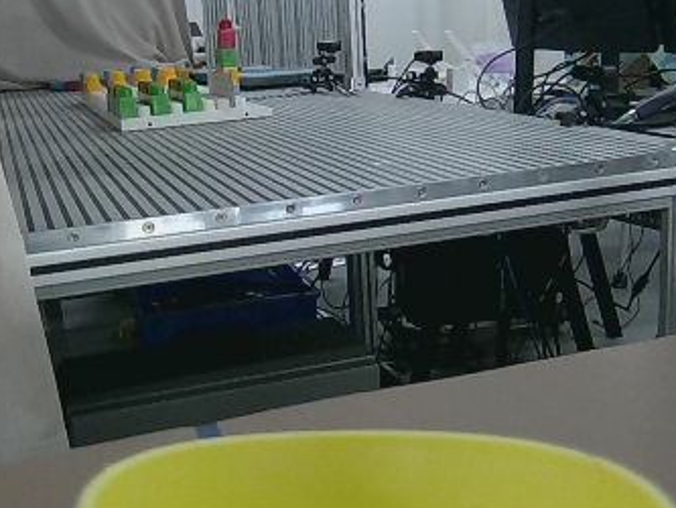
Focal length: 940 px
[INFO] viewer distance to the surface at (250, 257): 1044mm
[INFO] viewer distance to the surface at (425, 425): 418mm
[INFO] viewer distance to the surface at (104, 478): 126mm
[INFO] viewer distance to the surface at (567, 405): 432mm
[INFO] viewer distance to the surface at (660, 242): 1275mm
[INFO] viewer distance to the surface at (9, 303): 897mm
